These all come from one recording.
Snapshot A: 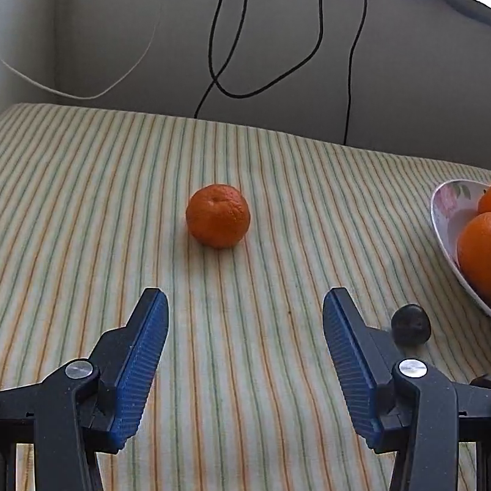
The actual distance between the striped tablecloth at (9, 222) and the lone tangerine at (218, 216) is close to 135 mm.
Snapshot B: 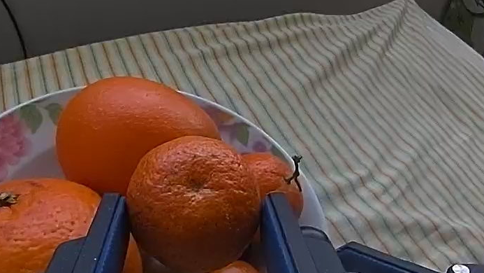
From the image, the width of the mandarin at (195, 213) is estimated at 34 mm.
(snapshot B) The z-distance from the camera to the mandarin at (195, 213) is 104 mm.
